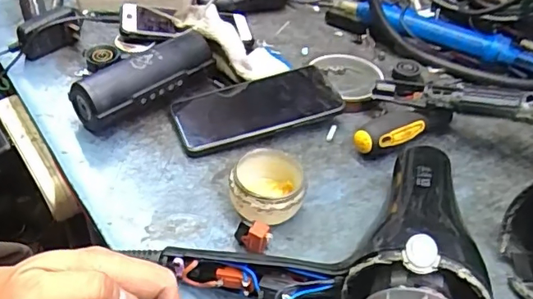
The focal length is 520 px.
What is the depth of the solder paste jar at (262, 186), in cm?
43.8
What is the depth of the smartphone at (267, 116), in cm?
52.7
